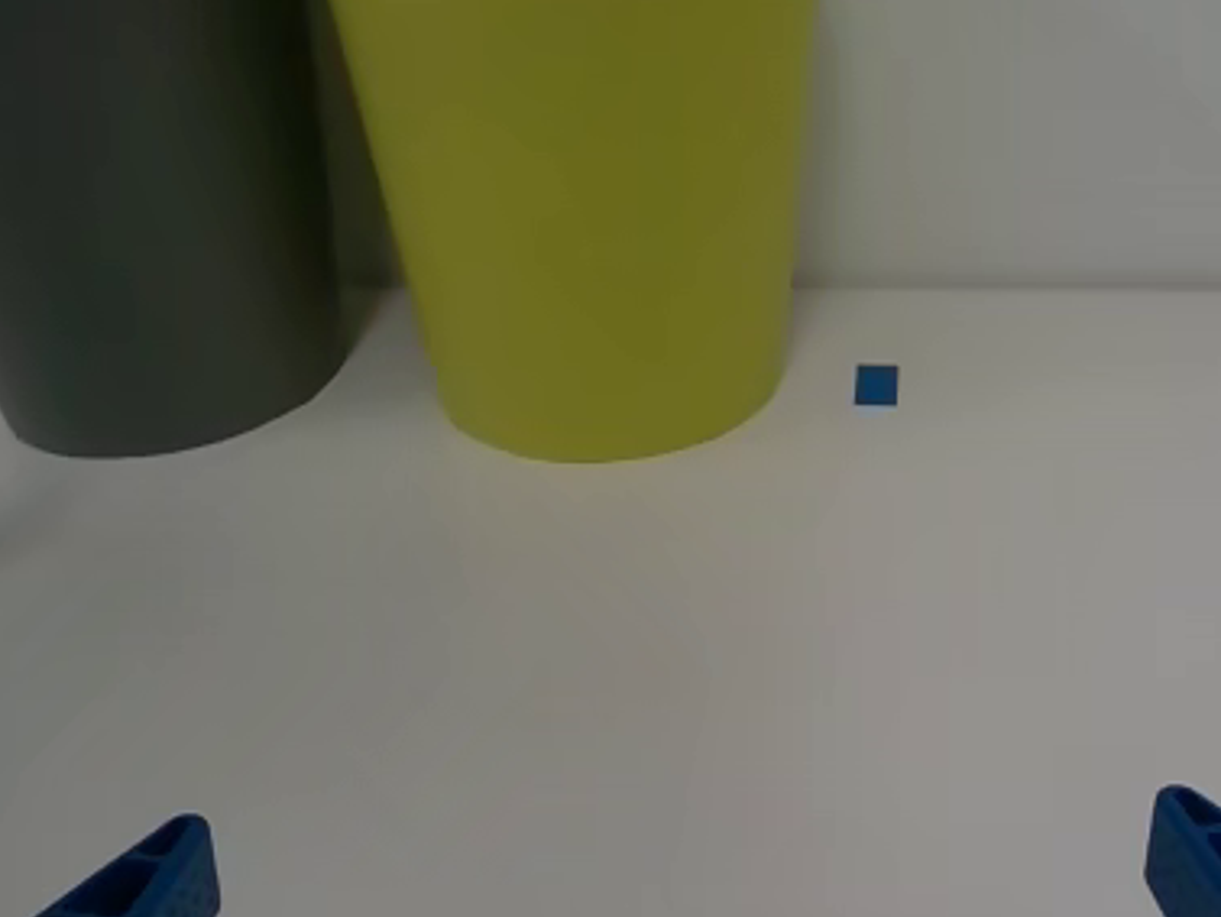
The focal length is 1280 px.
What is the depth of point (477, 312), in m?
0.50
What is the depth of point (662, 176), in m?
0.46
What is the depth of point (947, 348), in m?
0.59
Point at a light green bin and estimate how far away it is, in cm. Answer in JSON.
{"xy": [578, 118], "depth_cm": 44.1}
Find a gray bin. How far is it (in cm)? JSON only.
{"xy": [124, 131], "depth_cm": 48.7}
